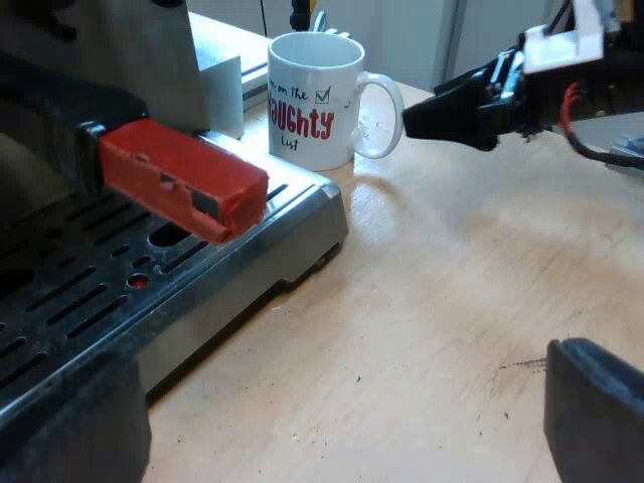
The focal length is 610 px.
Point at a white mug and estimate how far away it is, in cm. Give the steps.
Position in the image: (318, 79)
Endpoints: (269, 101), (403, 101)
Apparent size = 403 - 269 = 134 px
Real size ≈ 11.3 cm
Depth = focal length * real size / apparent size = 610 * 11.3 / 134 = 51.4 cm
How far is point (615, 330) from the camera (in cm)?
40.7
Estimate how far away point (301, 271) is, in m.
0.409
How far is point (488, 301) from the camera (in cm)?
42.0
